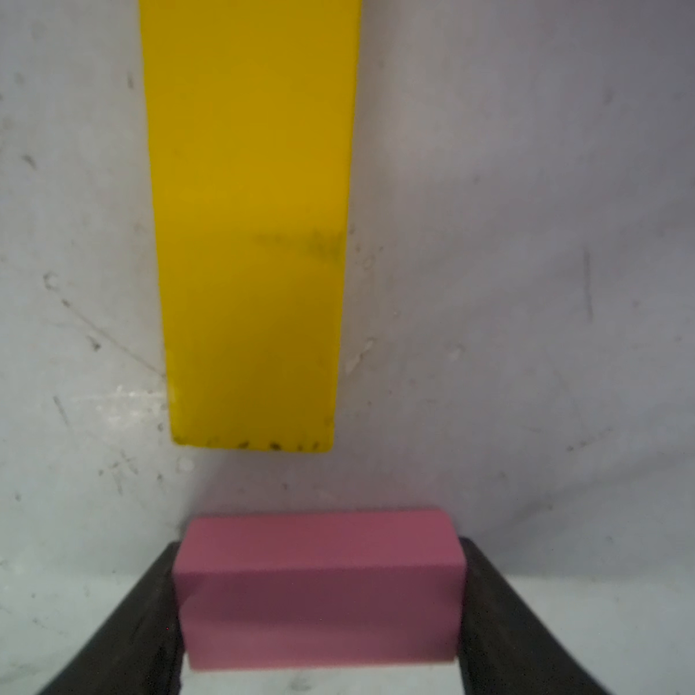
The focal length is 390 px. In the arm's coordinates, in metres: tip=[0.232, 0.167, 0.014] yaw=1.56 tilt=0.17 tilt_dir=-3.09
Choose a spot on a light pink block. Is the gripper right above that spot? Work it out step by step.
Light pink block: at (319, 595)
Going straight down, the gripper lands at: (318, 563)
Error right in the image: about 0.000 m
Error up in the image: about 0.005 m (measured in the arm's xy plane; from this camera angle, the point appears below the landing spot)
Image right, in the arm's axes = (cos(yaw), sin(yaw)) = (cos(1.56), sin(1.56)) = (0.011, 1.000)
Image up, in the arm's axes = (-sin(yaw), cos(yaw)) = (-1.000, 0.011)
Move = error right * image right + error up * image up = 0.000 * (0.011, 1.000) + 0.005 * (-1.000, 0.011) = (-0.005, 0.000) m
Goal = tip + move = (0.232, 0.167) + (-0.005, 0.000) = (0.227, 0.167) m
Length of the move = sqrt((-0.005)^2 + 0.000^2) = 0.005 m
Lined up (within 0.02 m)? 0.005 < 0.02, so yes
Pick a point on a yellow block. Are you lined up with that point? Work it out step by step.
Yellow block: at (249, 241)
Going straight down, the gripper lands at: (318, 563)
Error right in the image: about -0.011 m
Error up in the image: about 0.073 m
Image right, in the arm's axes = (cos(yaw), sin(yaw)) = (cos(1.56), sin(1.56)) = (0.011, 1.000)
Image up, in the arm's axes = (-sin(yaw), cos(yaw)) = (-1.000, 0.011)
Move = error right * image right + error up * image up = -0.011 * (0.011, 1.000) + 0.073 * (-1.000, 0.011) = (-0.073, -0.010) m
Goal = tip + move = (0.232, 0.167) + (-0.073, -0.010) = (0.159, 0.157) m
Length of the move = sqrt((-0.073)^2 + (-0.010)^2) = 0.074 m
Lined up (within 0.02 m)? 0.074 >= 0.02, so no
